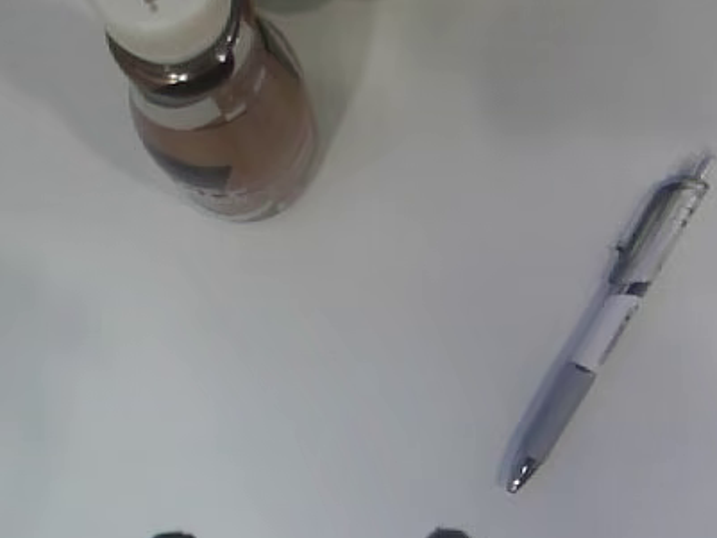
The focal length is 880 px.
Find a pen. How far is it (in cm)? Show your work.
Pixel: (676, 197)
Edges: (512, 472), (698, 161)
Apparent size = √((698 - 512)² + (472 - 161)²) = 362 px
Physical size ≈ 14.1 cm
Depth = focal length · physical size / apparent size = 880 · 14.1 / 362 = 34.3 cm
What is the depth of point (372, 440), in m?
0.356
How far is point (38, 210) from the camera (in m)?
0.367
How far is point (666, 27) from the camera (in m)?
0.345
